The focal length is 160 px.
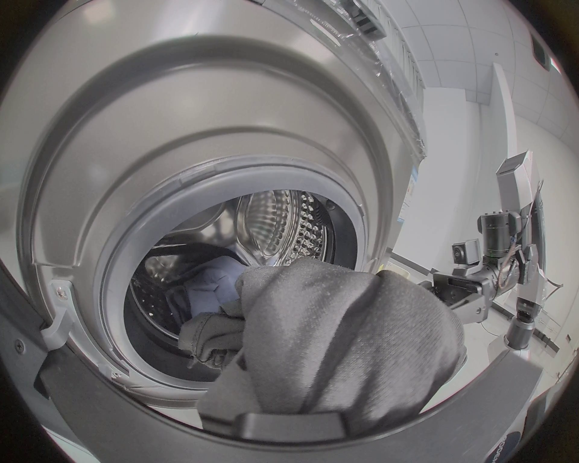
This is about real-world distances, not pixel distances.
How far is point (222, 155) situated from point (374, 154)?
156mm

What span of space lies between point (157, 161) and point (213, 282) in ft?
1.060

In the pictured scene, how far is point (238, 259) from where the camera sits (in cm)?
40.0

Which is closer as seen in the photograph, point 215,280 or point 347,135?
point 347,135

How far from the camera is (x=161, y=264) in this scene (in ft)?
1.026

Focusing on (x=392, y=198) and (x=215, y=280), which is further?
(x=215, y=280)

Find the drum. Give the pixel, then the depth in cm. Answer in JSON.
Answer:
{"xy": [265, 226], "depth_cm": 47.3}

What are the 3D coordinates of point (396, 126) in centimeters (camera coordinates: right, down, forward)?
(13.1, -12.8, 14.6)

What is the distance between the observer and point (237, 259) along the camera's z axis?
397 millimetres

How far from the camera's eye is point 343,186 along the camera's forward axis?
0.139m

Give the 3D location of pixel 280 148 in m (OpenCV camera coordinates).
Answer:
(-0.006, -0.054, 0.096)

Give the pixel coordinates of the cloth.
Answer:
(338, 337)

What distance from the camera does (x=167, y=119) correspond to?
0.055 metres

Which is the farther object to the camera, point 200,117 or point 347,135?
point 347,135

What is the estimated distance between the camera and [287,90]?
0.080 meters

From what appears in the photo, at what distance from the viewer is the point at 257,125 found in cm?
8.3

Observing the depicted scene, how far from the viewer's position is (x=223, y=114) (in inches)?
2.74

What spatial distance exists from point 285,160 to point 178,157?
6.4cm

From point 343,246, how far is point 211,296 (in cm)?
30.0
